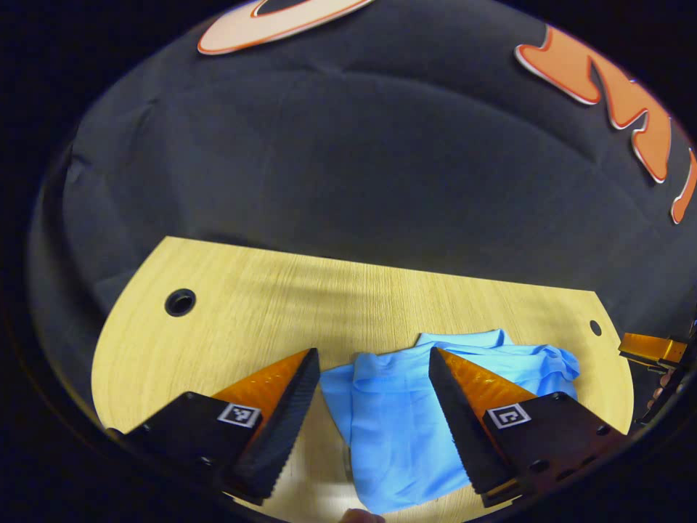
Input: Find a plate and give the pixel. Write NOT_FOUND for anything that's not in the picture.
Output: NOT_FOUND
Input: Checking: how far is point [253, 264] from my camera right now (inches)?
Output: 14.5 inches
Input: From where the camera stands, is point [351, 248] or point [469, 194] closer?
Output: point [469, 194]
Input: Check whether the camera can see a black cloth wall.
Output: yes
